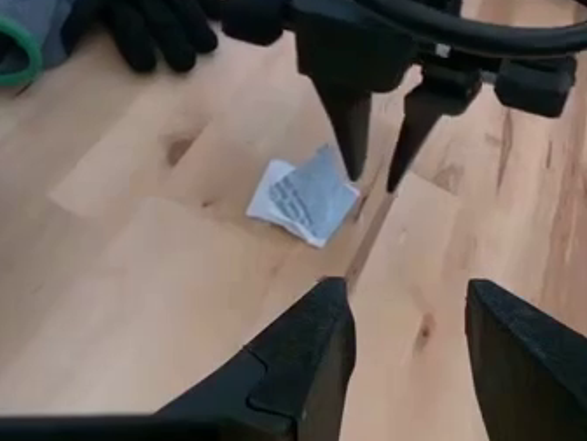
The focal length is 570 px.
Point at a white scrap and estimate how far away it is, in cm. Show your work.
Pixel: (304, 196)
Opposite edges: (266, 169), (352, 209)
Apparent size = √((352 - 266)² + (209 - 169)²) = 95 px
True size ≈ 6.1 cm
Depth = focal length × true size / apparent size = 570 × 6.1 / 95 = 36.6 cm
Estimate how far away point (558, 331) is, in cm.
8.1
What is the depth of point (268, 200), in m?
0.357
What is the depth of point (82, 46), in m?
0.371
